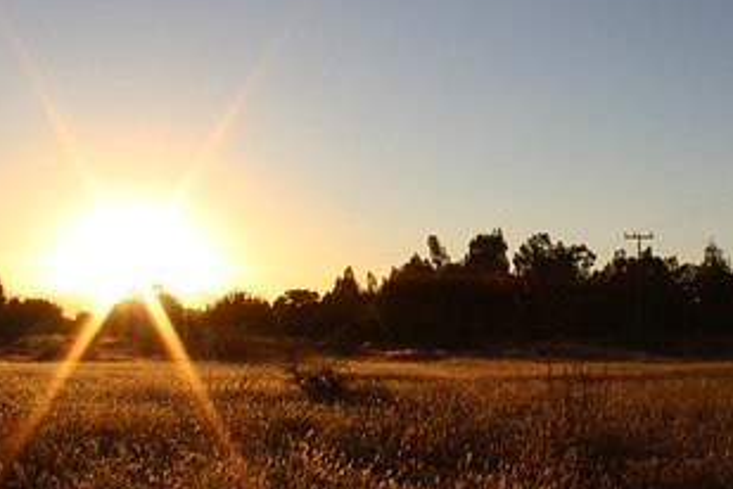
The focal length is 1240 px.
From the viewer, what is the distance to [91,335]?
268 feet

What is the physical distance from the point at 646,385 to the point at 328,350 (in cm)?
4837

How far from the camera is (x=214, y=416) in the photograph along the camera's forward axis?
12.7 m

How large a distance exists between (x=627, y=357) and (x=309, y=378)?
41.9 metres

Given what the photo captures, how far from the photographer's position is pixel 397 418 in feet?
41.7

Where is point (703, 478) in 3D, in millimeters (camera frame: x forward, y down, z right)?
(8278, 1595, 2287)

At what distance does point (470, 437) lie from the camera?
35.1 ft

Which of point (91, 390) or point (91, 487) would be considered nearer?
point (91, 487)

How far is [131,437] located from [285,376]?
1524cm

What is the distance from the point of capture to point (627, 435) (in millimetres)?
10713

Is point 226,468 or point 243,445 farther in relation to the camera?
point 243,445

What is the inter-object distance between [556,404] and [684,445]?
3.99 m

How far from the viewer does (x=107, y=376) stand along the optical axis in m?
27.9

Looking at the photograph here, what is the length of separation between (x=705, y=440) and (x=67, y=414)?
21.3ft

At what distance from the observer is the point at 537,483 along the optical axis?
8.08m

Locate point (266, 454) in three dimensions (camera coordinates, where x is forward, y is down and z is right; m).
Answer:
(9.23, 1.53, -0.71)

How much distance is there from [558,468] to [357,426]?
3.50 m

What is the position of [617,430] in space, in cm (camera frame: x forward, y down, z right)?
(1119, 171, 229)

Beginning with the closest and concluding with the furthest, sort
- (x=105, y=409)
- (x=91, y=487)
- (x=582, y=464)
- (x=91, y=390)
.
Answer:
(x=91, y=487) → (x=582, y=464) → (x=105, y=409) → (x=91, y=390)

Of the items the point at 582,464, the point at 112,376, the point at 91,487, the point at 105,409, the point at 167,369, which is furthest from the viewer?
the point at 167,369

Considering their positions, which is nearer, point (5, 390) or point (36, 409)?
point (36, 409)

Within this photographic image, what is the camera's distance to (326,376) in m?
21.8

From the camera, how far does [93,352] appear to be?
6516 centimetres
